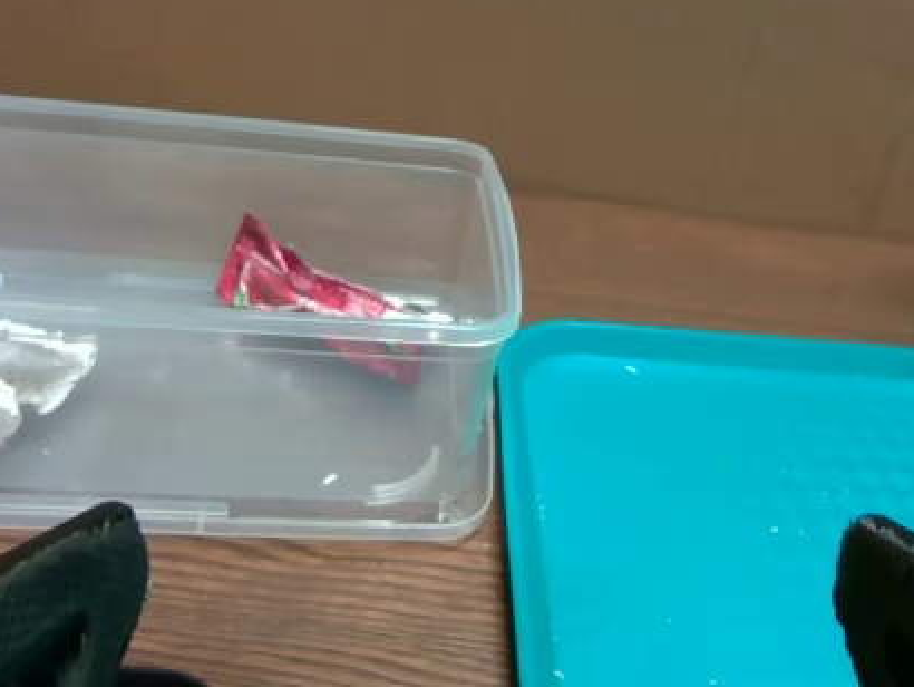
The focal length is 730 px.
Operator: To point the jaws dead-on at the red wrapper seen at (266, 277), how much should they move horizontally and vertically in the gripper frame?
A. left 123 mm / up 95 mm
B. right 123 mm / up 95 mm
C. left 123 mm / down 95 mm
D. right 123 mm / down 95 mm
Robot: C.
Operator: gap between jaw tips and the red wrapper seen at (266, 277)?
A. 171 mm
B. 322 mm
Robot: B.
